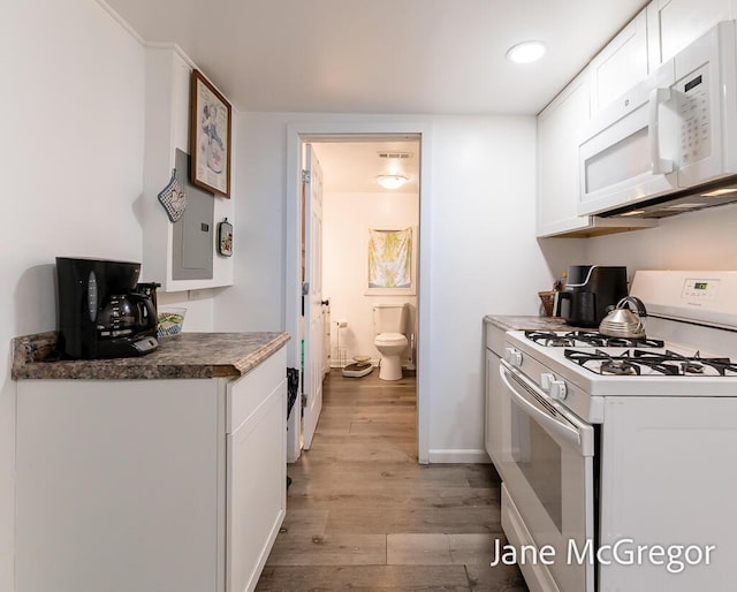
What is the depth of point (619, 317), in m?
1.47
